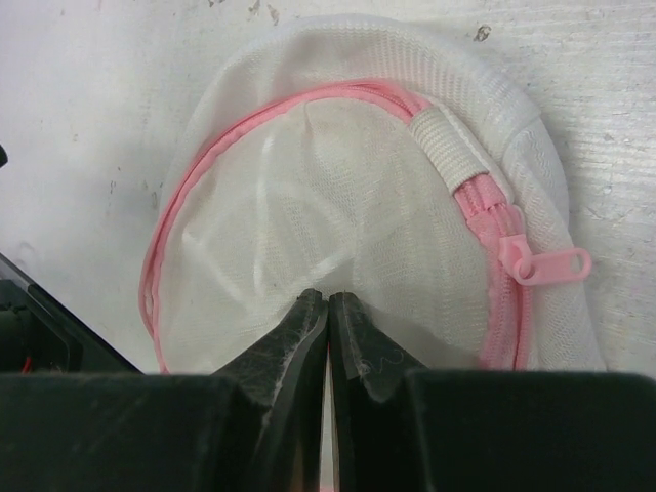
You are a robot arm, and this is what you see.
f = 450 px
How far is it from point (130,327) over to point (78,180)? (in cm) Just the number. 14.0
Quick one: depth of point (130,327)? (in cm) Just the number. 29.5
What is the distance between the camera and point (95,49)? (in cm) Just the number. 34.2
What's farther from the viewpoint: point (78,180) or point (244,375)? point (78,180)
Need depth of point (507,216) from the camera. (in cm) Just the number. 11.3
